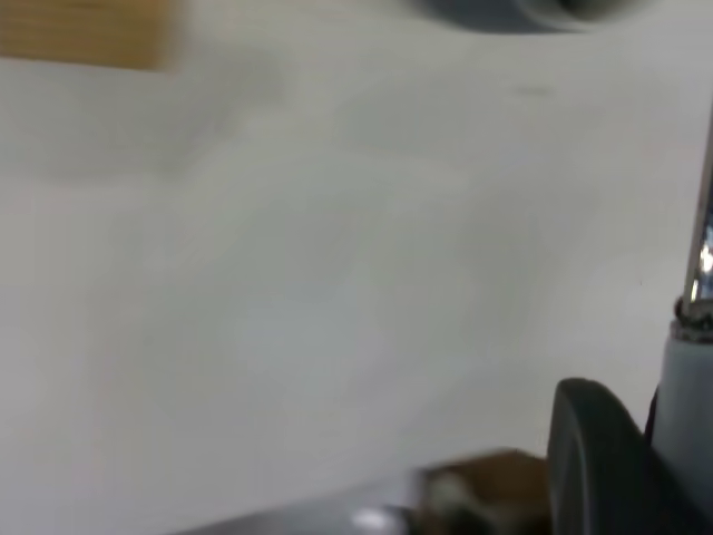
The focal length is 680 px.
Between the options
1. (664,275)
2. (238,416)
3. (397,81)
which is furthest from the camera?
(664,275)

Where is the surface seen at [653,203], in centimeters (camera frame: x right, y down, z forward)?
(18.8, -4.7, 44.7)

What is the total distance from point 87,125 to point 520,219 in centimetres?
23.9

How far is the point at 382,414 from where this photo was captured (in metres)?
0.413

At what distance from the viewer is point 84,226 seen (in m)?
0.289

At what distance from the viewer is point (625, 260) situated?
457mm

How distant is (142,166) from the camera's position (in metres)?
0.290

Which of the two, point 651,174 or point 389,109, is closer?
point 389,109

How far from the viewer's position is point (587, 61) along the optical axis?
0.375 meters

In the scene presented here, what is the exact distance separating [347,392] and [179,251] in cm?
13.5

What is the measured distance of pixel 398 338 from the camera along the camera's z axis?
0.394 m

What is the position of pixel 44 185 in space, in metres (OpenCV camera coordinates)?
(-0.128, -0.036, 0.276)

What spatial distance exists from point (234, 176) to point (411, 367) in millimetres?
165

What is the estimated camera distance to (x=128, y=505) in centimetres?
35.4

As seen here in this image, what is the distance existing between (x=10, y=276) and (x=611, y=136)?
32.6 centimetres

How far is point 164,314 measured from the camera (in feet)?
1.054

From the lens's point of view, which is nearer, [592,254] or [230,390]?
[230,390]

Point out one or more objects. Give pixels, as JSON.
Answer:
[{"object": "blue spoon", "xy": [687, 375]}]
